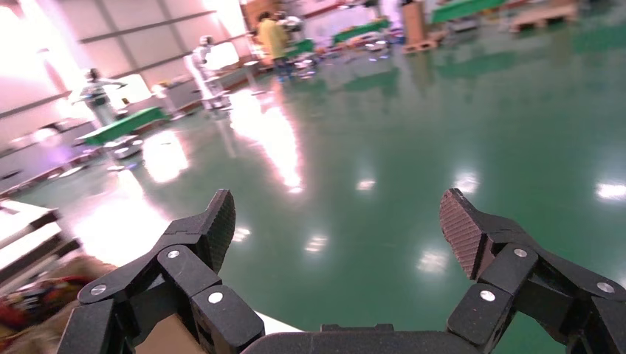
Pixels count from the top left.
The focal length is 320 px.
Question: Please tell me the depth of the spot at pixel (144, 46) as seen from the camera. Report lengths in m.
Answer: 7.65 m.

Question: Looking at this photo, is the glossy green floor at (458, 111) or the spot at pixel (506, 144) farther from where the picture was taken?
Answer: The glossy green floor at (458, 111).

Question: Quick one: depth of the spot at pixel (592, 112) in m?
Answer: 2.67 m.

